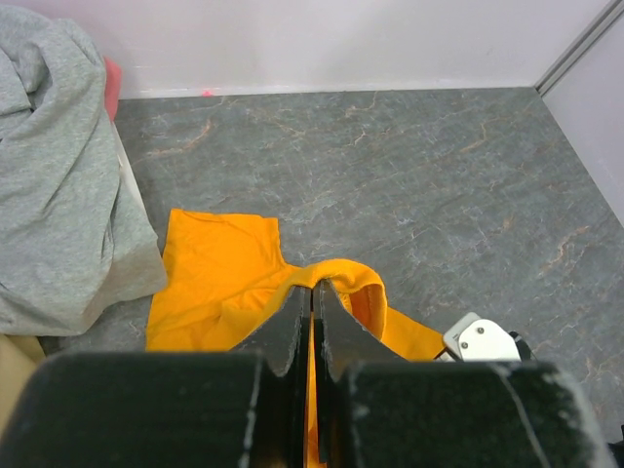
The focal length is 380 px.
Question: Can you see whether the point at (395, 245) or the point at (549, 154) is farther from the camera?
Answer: point at (549, 154)

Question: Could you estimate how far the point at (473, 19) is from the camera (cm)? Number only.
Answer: 69.7

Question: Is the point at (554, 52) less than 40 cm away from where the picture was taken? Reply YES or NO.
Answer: NO.

